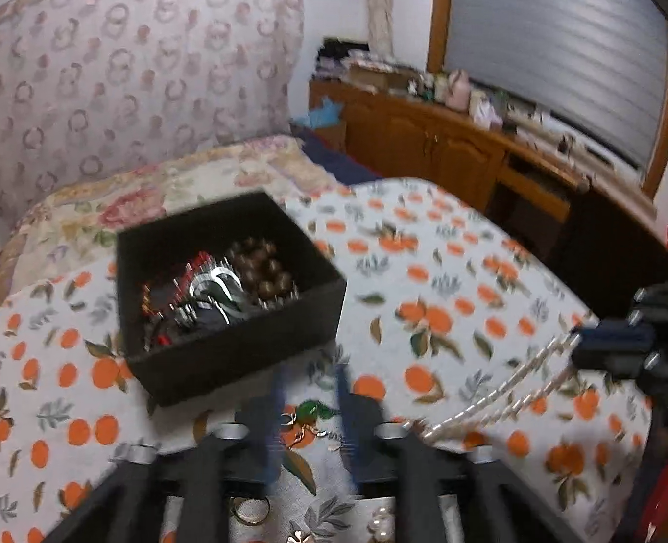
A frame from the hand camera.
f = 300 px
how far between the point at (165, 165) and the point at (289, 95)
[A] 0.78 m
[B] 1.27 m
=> B
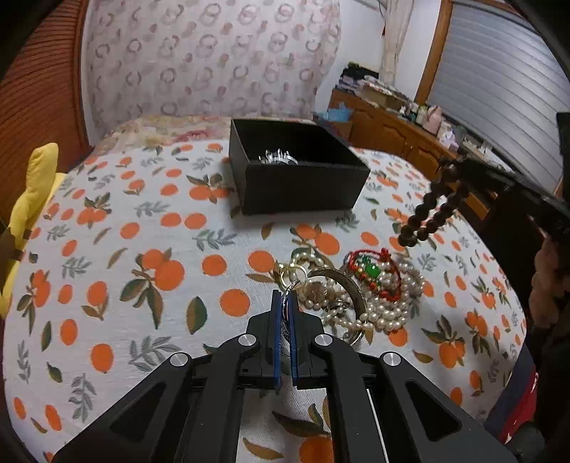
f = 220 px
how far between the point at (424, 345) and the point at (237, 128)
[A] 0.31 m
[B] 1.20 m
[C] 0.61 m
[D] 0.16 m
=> A
